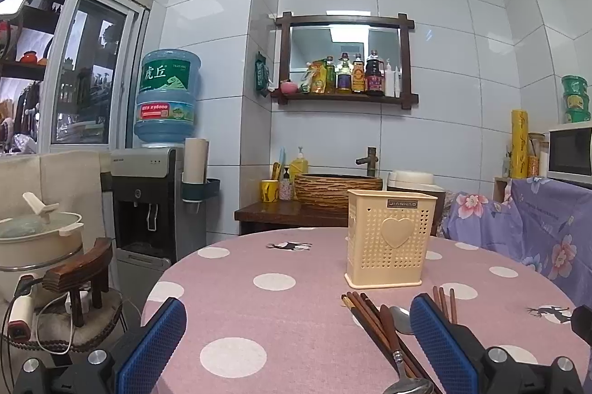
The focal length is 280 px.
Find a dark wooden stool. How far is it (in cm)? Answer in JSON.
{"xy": [81, 277], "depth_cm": 39.4}
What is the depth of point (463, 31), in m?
1.13
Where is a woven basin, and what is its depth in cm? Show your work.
Location: (337, 187)
Edge pixels: (337, 211), (338, 175)
Size in the image = sqrt((338 - 337)**2 + (211 - 175)**2) = 36 px
Actual size ~ 13.9 cm
Distance from the camera = focal length * actual size / size in the image = 280 * 13.9 / 36 = 108.1 cm
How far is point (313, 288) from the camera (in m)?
0.44
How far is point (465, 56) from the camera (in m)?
1.17
